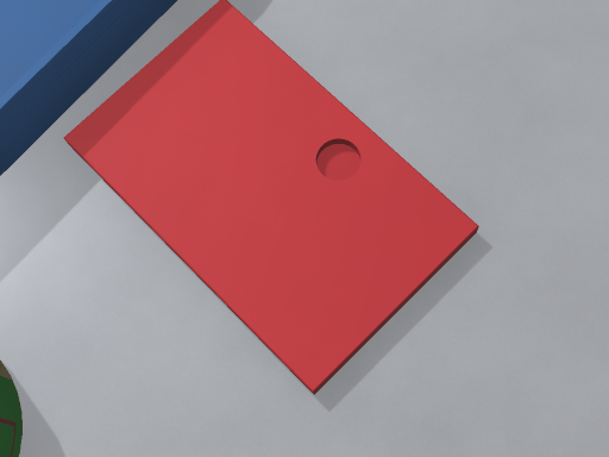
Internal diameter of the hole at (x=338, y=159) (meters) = 0.018
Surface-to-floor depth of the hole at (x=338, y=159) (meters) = 0.005
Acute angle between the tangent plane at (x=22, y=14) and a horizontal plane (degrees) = 0
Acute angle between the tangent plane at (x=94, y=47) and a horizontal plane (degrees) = 90
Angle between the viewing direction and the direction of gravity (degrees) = 18
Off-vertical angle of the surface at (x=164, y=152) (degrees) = 90
